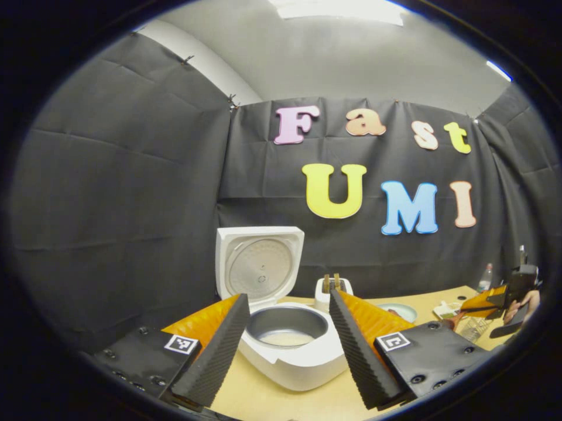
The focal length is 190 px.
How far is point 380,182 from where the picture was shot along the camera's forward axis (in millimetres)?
924

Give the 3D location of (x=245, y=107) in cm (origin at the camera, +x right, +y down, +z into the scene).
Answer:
(-29.1, -94.6, 128.8)

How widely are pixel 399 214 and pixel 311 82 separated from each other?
2.761m

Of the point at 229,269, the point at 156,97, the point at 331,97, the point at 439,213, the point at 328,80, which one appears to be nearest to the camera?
the point at 229,269

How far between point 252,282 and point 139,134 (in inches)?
33.24

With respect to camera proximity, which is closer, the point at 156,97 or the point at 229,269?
the point at 229,269

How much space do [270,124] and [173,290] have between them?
130.9 cm

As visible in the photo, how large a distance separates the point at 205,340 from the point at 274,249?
0.440 meters

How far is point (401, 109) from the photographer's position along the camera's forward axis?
0.932 metres

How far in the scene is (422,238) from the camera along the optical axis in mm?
806

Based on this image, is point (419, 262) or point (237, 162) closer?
point (419, 262)

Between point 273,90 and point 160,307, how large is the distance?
3.598 metres

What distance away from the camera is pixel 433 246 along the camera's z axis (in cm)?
77.2

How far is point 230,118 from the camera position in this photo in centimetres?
128.2

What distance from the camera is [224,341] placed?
0.076 m

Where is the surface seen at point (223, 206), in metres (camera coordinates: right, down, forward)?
(-0.368, -0.029, 1.155)

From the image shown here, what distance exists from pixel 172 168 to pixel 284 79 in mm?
2740

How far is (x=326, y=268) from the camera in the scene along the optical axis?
0.942 metres

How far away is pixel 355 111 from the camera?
3.299ft

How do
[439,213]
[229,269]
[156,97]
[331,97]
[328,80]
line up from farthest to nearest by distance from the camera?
[328,80], [331,97], [439,213], [156,97], [229,269]

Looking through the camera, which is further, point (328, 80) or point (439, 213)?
point (328, 80)

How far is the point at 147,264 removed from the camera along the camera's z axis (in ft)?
2.172

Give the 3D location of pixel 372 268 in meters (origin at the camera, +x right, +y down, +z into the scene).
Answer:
(0.491, 0.350, 0.874)
